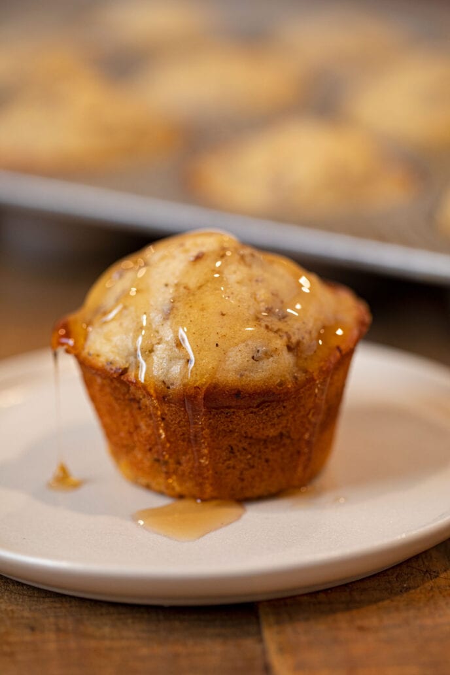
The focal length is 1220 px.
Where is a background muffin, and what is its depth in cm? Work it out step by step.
Pixel: (303, 172)
Edge pixels: (188, 172), (414, 170)
Size in the image = sqrt((414 - 188)^2 + (172 - 170)^2) = 226 px
Physical size: about 7.6 cm
Distance = focal length * physical size / size in the image = 1220 * 7.6 / 226 = 41.0 cm
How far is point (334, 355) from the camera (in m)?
0.272
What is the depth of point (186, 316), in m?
0.264
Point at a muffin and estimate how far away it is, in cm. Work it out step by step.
Pixel: (214, 366)
Edge pixels: (61, 323), (339, 399)
Size in the image = sqrt((339 - 61)^2 + (399 - 323)^2) = 288 px
Physical size: about 6.4 cm
Distance = focal length * physical size / size in the image = 1220 * 6.4 / 288 = 27.1 cm
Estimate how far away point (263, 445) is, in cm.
27.5
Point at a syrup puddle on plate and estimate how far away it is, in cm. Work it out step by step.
Pixel: (190, 518)
Edge pixels: (135, 522), (243, 512)
Size in the image = sqrt((243 - 135)^2 + (522 - 512)^2) = 108 px
Physical size: about 2.4 cm
Distance = focal length * physical size / size in the image = 1220 * 2.4 / 108 = 27.1 cm
